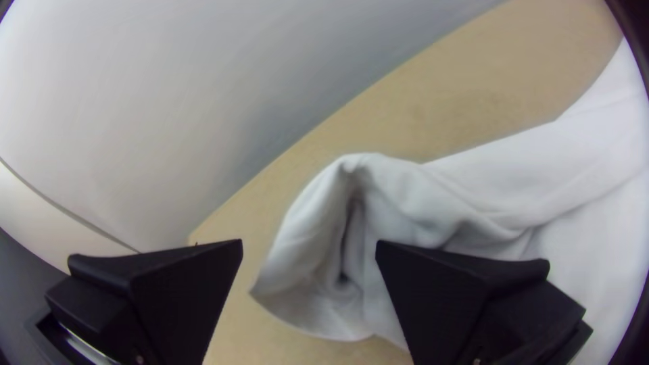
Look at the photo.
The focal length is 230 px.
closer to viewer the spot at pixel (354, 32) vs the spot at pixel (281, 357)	the spot at pixel (281, 357)
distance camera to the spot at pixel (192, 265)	6.3cm
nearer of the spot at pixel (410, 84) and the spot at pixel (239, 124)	the spot at pixel (410, 84)
